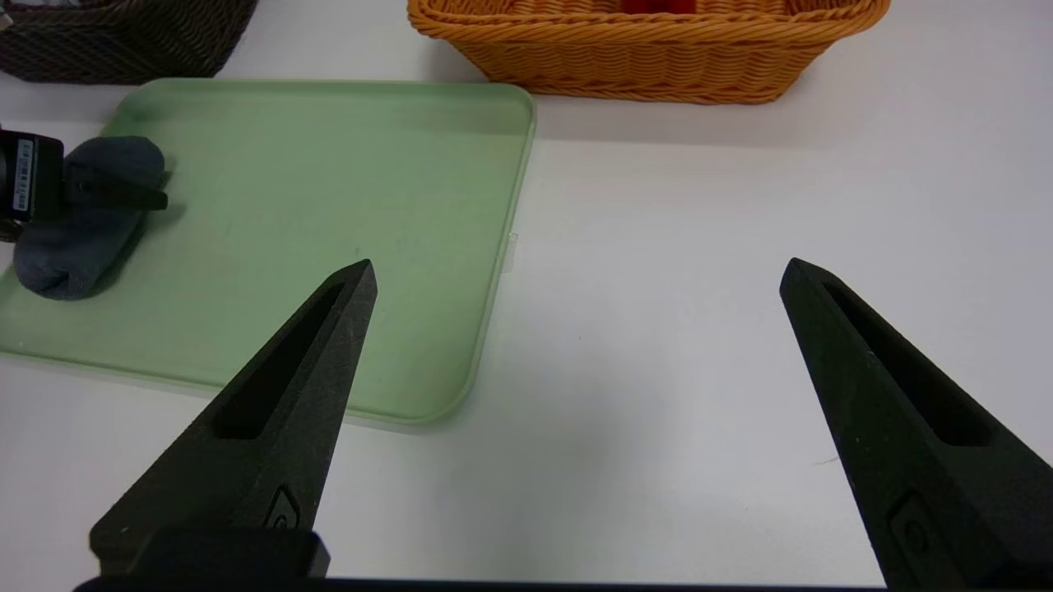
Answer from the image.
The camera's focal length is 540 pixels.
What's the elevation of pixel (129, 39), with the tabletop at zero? 2.5 inches
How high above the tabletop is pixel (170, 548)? 9.6 inches
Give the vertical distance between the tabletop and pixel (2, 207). 3.9 inches
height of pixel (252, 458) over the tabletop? 9.2 inches
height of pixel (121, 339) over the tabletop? 0.0 inches
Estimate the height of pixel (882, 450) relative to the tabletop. 8.3 inches
